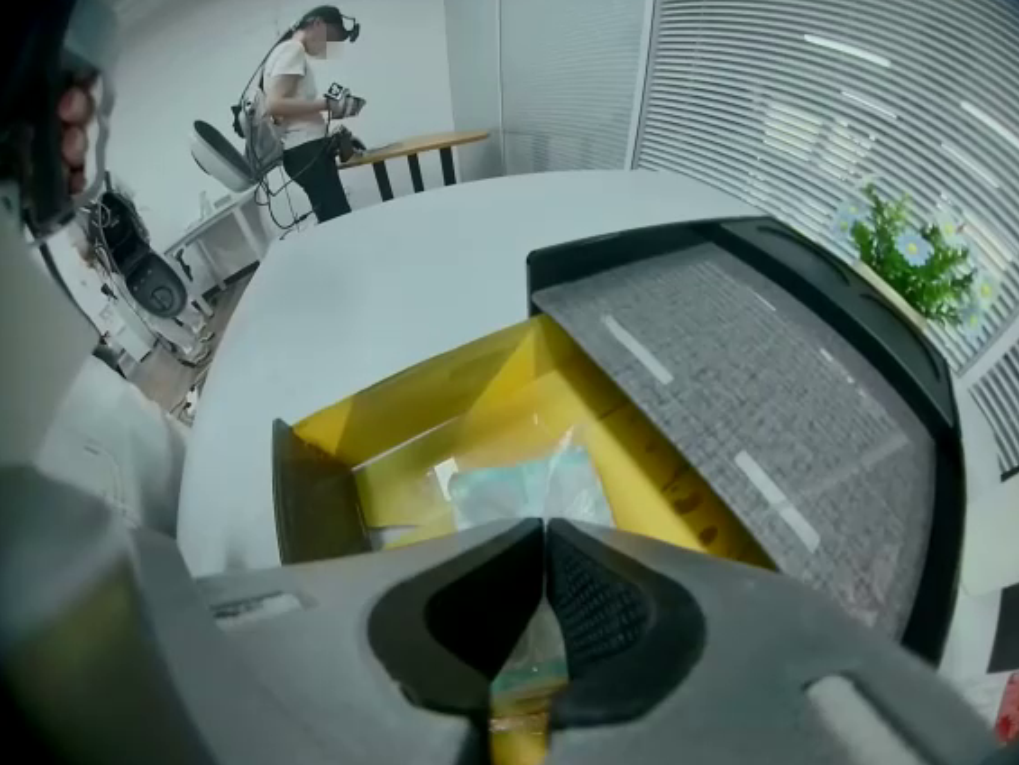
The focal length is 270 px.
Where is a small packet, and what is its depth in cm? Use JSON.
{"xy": [509, 480], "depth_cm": 11.8}
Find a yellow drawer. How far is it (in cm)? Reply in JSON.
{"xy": [421, 396], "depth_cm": 11.8}
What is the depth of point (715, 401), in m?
0.084
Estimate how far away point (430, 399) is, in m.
0.123
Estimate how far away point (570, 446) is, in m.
0.134
